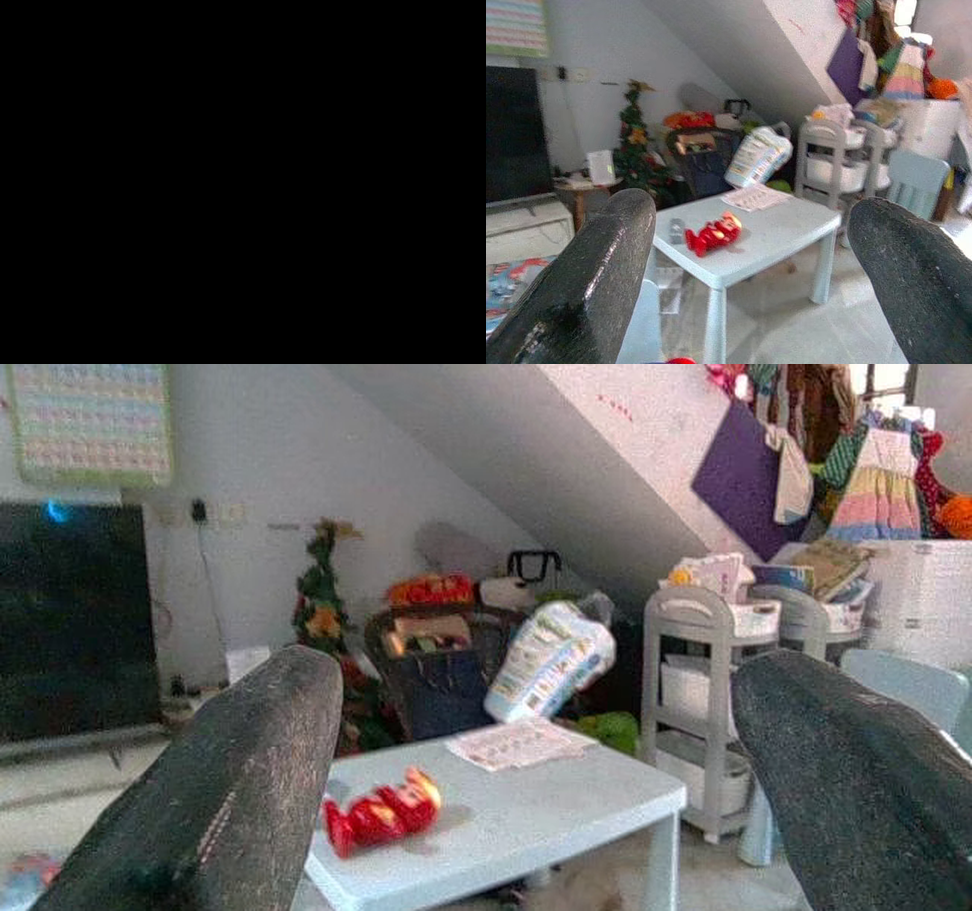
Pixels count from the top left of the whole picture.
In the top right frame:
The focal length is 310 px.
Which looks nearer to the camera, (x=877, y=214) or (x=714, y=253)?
(x=877, y=214)

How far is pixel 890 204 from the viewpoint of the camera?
9.0 centimetres

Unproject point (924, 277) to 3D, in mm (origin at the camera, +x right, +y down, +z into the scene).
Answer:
(43, 21, 68)

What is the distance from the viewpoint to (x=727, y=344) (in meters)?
1.161

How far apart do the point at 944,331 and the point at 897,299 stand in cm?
1.3

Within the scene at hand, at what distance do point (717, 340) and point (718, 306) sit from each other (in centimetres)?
11.8

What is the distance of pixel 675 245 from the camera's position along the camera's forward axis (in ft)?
3.248

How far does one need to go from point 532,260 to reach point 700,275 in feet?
2.690

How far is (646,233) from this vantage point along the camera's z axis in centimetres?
9.0

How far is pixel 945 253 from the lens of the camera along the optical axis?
68 millimetres

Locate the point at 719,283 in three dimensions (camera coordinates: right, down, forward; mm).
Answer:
(-27, 288, 864)

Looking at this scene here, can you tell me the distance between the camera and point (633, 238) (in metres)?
0.078

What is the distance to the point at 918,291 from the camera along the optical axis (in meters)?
0.069

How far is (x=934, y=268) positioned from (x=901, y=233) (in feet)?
0.040

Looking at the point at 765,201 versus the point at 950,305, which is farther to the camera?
the point at 765,201

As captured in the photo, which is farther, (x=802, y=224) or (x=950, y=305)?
(x=802, y=224)

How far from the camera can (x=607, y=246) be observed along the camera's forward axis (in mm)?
67
